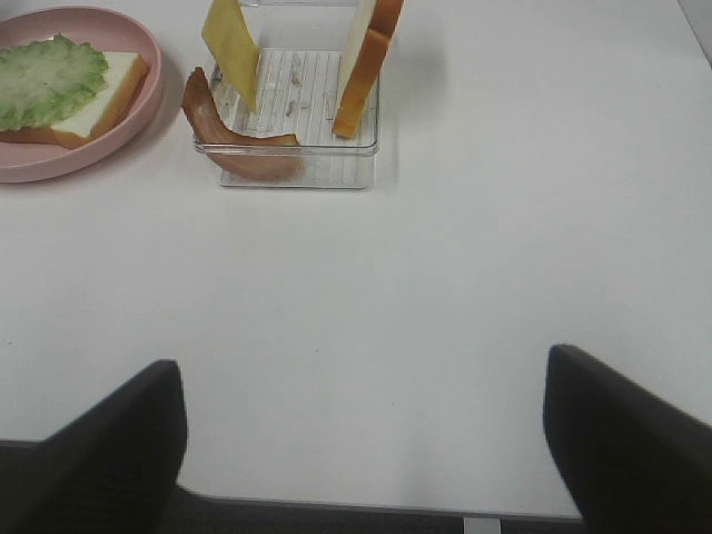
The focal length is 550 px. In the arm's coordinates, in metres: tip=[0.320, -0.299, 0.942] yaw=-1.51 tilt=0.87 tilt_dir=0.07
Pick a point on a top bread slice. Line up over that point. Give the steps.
Top bread slice: at (374, 22)
Where the gripper would land: (352, 491)
Error right in the picture ≈ 0.015 m
Error up in the picture ≈ 0.283 m
Picture right, in the arm's axes = (cos(yaw), sin(yaw)) = (cos(-1.51), sin(-1.51)) = (0.061, -0.998)
Picture up, in the arm's axes = (-sin(yaw), cos(yaw)) = (0.998, 0.061)
Move = error right × picture right + error up × picture up = 0.015 × (0.061, -0.998) + 0.283 × (0.998, 0.061) = (0.283, 0.002) m
Goal = tip + move = (0.320, -0.299) + (0.283, 0.002) = (0.603, -0.297) m
Distance to move = √(0.283² + 0.002²) = 0.283 m
Already lined up (within 0.02 m)? 0.283 ≥ 0.02, so no
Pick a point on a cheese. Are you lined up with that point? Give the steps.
Cheese: at (228, 39)
Where the gripper would land: (352, 491)
Error right in the picture ≈ -0.100 m
Error up in the picture ≈ 0.340 m
Picture right, in the arm's axes = (cos(yaw), sin(yaw)) = (cos(-1.51), sin(-1.51)) = (0.061, -0.998)
Picture up, in the arm's axes = (-sin(yaw), cos(yaw)) = (0.998, 0.061)
Move = error right × picture right + error up × picture up = -0.100 × (0.061, -0.998) + 0.340 × (0.998, 0.061) = (0.333, 0.121) m
Goal = tip + move = (0.320, -0.299) + (0.333, 0.121) = (0.653, -0.178) m
Distance to move = √(0.333² + 0.121²) = 0.354 m
Lined up (within 0.02 m)? 0.354 ≥ 0.02, so no
